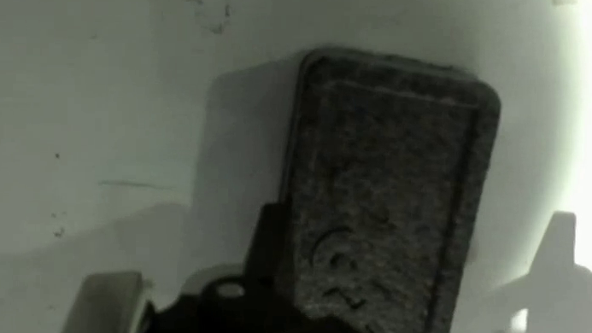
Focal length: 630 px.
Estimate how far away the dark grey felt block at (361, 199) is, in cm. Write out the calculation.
True size ≈ 5.4 cm
Endpoints: (284, 181), (472, 226)
Apparent size = sqrt((472 - 284)^2 + (226 - 181)^2) = 193 px
Distance from the camera = focal length * true size / apparent size = 630 * 5.4 / 193 = 17.6 cm
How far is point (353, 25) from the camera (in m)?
0.178
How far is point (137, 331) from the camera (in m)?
0.100
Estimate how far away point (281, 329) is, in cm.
9.5
